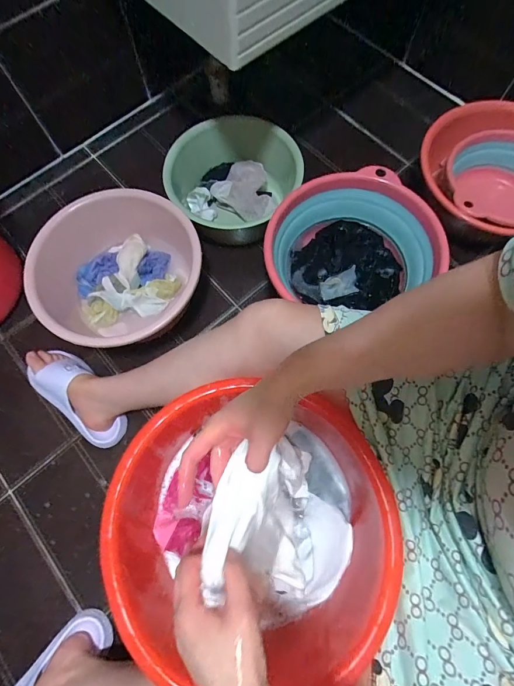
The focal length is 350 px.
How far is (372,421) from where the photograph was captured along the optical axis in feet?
1.42

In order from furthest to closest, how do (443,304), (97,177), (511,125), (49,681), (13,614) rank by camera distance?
(97,177) > (511,125) > (13,614) > (49,681) > (443,304)

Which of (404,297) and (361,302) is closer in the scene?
(404,297)

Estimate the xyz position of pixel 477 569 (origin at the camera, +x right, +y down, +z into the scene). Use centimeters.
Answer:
(24.1, 24.7, 37.9)

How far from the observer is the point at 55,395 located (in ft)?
2.29

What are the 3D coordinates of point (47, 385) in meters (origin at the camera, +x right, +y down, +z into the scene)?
(-0.422, 0.085, 0.696)

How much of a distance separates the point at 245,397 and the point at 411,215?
64.7 cm

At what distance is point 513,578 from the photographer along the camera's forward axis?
0.33 meters

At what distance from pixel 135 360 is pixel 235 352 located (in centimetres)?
39.6

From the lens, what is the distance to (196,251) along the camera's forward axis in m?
0.69

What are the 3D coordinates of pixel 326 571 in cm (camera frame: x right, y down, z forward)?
(9.9, 32.4, 49.1)

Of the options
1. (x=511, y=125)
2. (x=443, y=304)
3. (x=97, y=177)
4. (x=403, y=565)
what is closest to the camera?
(x=443, y=304)

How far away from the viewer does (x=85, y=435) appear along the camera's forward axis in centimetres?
71.5

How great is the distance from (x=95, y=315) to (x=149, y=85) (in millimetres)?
718

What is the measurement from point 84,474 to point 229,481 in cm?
50.4

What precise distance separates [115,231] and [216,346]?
1.571ft

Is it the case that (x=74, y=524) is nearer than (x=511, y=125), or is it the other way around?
(x=74, y=524)

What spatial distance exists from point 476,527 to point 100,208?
0.86 meters

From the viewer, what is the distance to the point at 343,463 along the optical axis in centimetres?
55.1

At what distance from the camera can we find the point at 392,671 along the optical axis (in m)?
0.36

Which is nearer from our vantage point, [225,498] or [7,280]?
[225,498]

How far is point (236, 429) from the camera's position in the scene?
327 mm

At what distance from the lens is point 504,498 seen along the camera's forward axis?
0.35 m
